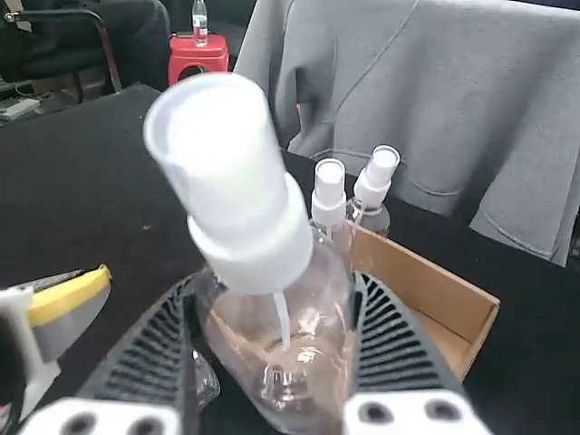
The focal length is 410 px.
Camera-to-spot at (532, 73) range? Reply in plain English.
The spot at (532, 73) sits about 53.9 centimeters away.
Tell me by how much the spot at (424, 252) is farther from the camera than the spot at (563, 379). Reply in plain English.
9.6 centimeters more distance.
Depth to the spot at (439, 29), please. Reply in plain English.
It's about 56.4 centimeters away.
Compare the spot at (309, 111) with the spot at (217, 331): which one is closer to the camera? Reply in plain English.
the spot at (217, 331)
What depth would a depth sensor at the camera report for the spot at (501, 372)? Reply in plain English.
It's 30.4 centimeters away.
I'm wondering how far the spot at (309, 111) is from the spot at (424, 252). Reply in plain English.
Close to 44.2 centimeters.
